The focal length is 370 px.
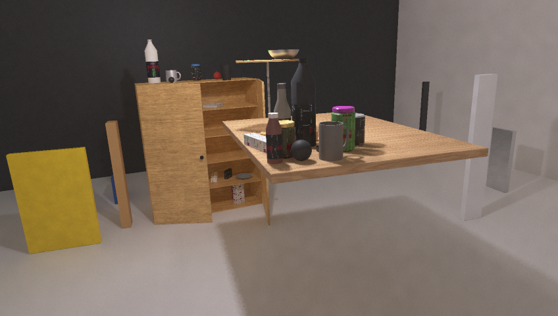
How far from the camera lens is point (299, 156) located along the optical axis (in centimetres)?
111.9

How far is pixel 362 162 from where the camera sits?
1.108m

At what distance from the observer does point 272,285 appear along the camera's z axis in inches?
77.62

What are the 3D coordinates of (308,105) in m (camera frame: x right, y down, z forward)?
(0.105, -0.186, 1.284)

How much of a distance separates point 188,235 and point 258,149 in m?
1.495

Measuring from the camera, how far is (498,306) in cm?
174.6

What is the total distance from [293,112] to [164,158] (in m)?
1.584

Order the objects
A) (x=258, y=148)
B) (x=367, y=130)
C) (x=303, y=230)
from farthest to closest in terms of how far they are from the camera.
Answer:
(x=303, y=230)
(x=367, y=130)
(x=258, y=148)

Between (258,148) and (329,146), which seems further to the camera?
(258,148)

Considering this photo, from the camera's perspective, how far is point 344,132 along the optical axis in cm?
121.7

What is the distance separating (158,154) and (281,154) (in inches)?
67.69

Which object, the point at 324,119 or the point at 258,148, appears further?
the point at 324,119

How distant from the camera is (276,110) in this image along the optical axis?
1.250m

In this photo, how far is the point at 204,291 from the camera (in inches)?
76.21

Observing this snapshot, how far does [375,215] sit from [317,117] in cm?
116.7

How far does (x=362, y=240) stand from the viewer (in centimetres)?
241.5

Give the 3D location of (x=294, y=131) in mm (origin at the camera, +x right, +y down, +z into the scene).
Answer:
(50, -86, 1178)
